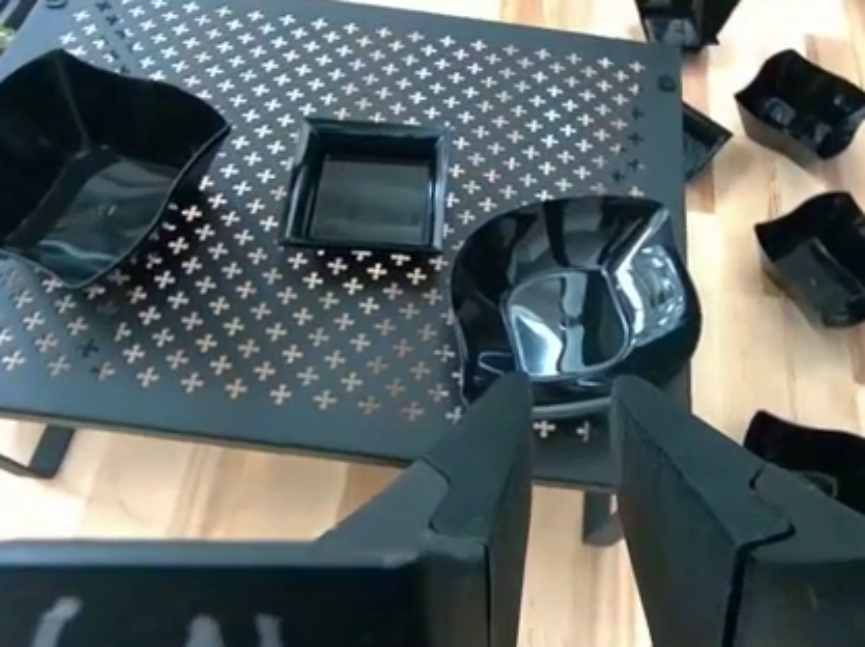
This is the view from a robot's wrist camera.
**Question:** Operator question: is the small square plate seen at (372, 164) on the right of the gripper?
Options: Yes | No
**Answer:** No

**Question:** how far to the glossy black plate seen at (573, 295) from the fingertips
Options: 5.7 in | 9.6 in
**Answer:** 5.7 in

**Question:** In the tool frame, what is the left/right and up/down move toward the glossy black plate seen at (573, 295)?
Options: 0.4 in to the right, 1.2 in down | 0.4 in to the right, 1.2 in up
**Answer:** 0.4 in to the right, 1.2 in down

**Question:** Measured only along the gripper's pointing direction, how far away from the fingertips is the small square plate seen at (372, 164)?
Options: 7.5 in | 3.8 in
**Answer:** 7.5 in

